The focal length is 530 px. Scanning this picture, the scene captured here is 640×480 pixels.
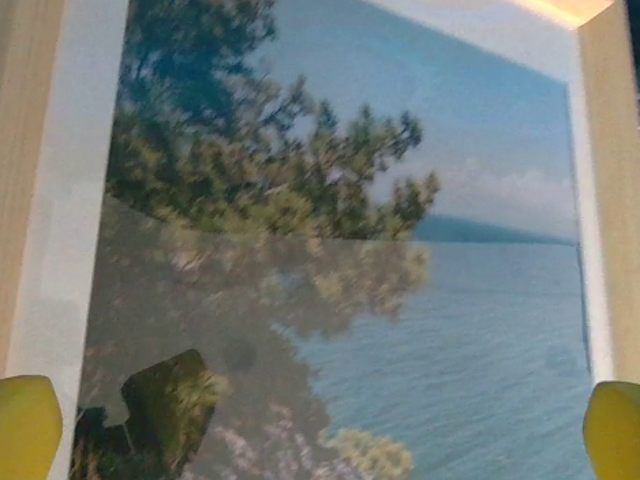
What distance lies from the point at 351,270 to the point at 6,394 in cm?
16.1

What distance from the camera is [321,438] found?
0.210 m

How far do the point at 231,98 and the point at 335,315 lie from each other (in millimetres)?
99

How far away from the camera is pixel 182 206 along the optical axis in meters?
0.194

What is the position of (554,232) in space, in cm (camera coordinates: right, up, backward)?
(13.7, 0.5, -31.2)

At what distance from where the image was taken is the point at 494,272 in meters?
0.277

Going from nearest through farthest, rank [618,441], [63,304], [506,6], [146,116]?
1. [618,441]
2. [63,304]
3. [146,116]
4. [506,6]

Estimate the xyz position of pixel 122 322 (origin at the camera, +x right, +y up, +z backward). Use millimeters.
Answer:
(-65, -27, -175)

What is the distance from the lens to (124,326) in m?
0.176

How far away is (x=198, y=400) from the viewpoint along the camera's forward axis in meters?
0.186

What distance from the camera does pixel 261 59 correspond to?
0.224 metres

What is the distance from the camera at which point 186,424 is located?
0.598 ft

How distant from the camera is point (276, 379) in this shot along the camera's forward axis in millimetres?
204

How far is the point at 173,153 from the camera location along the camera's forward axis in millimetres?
196

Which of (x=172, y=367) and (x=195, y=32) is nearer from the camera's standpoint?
(x=172, y=367)

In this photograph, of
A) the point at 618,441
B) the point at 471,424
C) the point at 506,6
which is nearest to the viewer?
the point at 618,441

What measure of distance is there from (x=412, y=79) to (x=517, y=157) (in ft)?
0.270

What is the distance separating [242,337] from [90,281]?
5.8 cm

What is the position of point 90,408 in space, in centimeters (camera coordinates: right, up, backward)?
(-7.2, -5.3, -16.7)

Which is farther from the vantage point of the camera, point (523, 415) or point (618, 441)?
point (523, 415)

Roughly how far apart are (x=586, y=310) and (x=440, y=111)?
0.148 m

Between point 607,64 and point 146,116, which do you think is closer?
point 146,116

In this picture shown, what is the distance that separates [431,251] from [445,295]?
0.86 inches
